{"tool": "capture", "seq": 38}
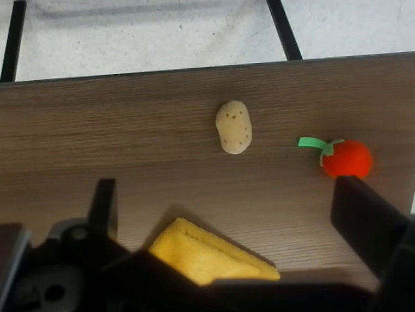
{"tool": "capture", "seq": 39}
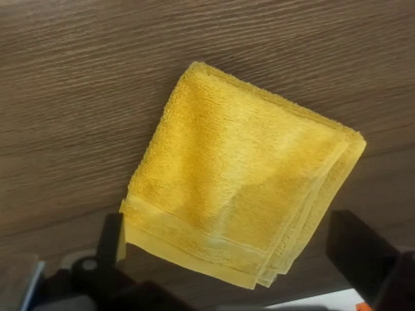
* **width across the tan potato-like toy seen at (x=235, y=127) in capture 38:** 3.8 cm
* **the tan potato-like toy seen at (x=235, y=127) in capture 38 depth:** 43.2 cm
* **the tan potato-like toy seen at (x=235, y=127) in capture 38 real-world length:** 5.9 cm
